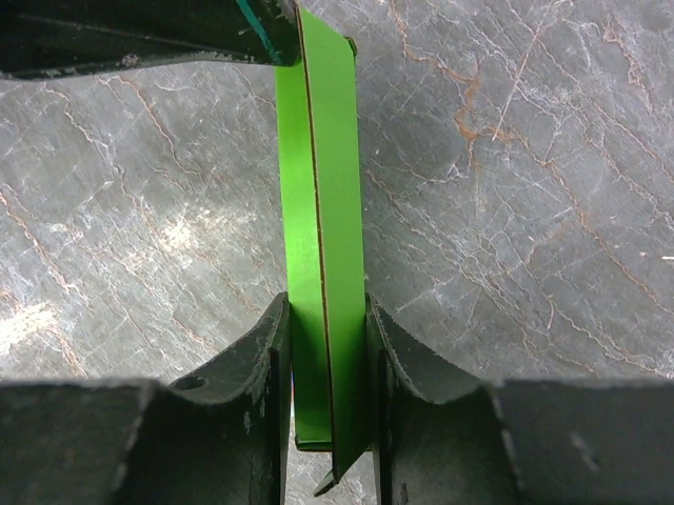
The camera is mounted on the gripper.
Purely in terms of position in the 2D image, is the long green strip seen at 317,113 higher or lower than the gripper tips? The long green strip seen at 317,113 is higher in the 2D image.
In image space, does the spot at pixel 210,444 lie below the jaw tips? Yes.
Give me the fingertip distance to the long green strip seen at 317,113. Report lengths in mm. 66 mm away.
